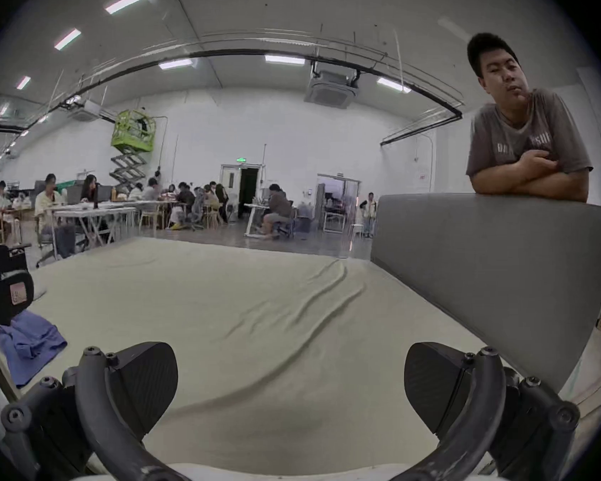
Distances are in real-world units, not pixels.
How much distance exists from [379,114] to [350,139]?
1.789 meters

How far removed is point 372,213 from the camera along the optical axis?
23.566 ft

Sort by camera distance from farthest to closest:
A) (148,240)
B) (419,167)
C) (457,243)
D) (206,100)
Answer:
1. (419,167)
2. (206,100)
3. (148,240)
4. (457,243)

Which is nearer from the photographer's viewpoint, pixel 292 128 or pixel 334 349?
pixel 334 349

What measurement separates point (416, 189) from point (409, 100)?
11.446 feet

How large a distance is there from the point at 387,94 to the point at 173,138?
7.910 metres

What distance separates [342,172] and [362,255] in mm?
3973

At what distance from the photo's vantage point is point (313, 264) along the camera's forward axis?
48.48 inches

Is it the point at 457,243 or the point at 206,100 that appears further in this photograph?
the point at 206,100

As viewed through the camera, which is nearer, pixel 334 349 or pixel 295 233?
pixel 334 349

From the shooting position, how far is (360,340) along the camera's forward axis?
1.686ft

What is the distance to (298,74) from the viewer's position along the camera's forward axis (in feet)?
17.082

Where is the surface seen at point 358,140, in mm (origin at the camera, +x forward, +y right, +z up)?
(6863, 2220, 3778)

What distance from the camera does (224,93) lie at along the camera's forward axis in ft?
19.453

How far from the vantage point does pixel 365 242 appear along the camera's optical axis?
5.966 m

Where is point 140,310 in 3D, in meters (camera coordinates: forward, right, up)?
(0.464, -0.487, -0.213)

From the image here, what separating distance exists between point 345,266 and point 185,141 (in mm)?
7626

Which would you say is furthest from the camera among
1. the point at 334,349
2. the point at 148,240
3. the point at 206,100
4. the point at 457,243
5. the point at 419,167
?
the point at 419,167

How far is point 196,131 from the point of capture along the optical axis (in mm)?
6087

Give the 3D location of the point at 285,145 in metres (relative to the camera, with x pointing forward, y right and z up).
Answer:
(6.649, -0.493, 3.363)

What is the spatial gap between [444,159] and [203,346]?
28.469 ft

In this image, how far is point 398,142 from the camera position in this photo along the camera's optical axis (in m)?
7.017

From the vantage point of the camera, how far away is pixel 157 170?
607.7 centimetres
